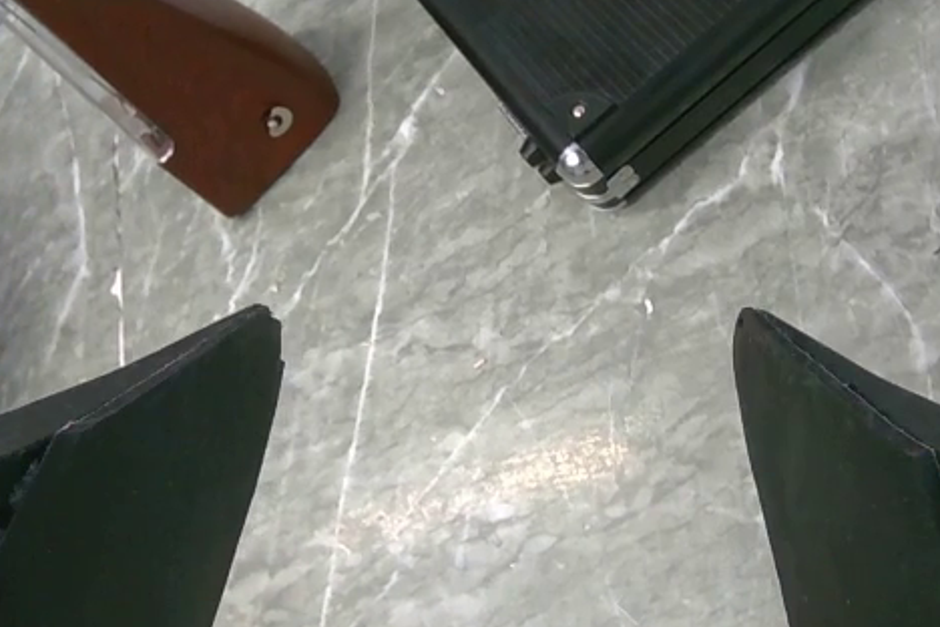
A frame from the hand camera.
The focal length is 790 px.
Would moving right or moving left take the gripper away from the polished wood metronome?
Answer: Right.
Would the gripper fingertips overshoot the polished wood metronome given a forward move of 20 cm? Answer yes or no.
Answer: No.
